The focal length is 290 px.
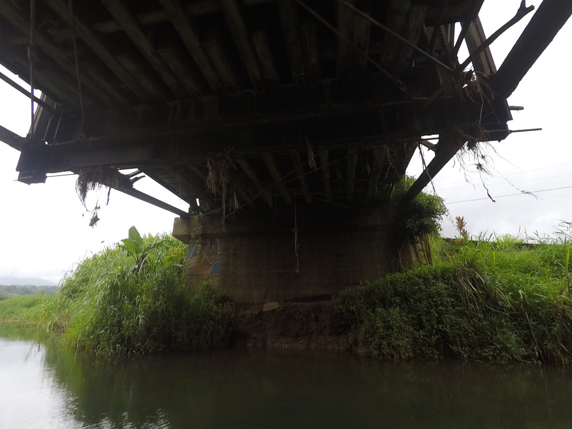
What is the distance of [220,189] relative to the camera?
18.8 feet

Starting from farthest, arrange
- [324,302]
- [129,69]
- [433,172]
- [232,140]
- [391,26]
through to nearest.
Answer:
1. [324,302]
2. [433,172]
3. [232,140]
4. [129,69]
5. [391,26]

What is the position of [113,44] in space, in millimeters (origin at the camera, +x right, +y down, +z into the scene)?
(-1692, -1664, 2859)

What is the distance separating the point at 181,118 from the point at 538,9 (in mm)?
3636

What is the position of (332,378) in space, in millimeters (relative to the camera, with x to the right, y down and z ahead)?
(562, 1988, 3543)

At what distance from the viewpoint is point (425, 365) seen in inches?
164

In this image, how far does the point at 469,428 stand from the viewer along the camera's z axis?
219 centimetres

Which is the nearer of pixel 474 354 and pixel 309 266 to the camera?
pixel 474 354

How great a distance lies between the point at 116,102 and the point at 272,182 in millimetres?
2780

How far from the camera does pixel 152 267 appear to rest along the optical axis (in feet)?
23.7

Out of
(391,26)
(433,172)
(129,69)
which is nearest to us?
(391,26)

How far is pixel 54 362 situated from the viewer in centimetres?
465

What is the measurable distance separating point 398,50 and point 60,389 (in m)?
5.12

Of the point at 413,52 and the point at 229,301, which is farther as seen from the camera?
the point at 229,301

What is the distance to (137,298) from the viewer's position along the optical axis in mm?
6098

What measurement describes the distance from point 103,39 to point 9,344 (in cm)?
712

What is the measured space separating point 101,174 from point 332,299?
4.91 meters

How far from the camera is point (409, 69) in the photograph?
3.28 m

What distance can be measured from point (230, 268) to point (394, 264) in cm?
382

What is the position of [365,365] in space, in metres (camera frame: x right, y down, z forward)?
(1.15, 2.18, 4.22)

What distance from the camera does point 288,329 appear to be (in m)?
5.98

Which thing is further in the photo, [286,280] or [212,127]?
[286,280]

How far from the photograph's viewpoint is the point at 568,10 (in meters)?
2.21
